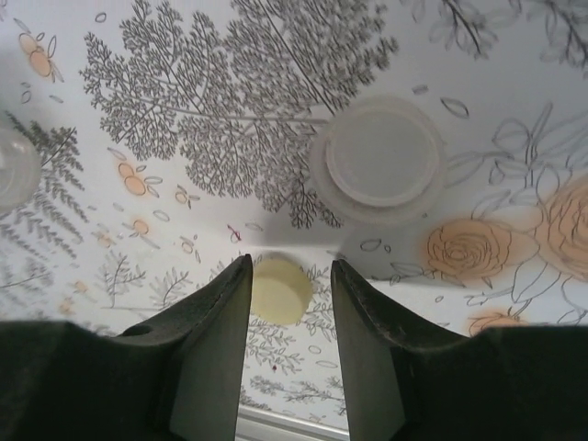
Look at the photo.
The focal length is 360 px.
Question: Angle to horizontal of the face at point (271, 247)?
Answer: Roughly 0°

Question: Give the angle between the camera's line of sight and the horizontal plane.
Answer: Roughly 52°

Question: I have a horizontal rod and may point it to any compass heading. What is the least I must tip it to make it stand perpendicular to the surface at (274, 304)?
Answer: Roughly 60°

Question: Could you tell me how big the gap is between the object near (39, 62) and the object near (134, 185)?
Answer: Roughly 5.1 centimeters

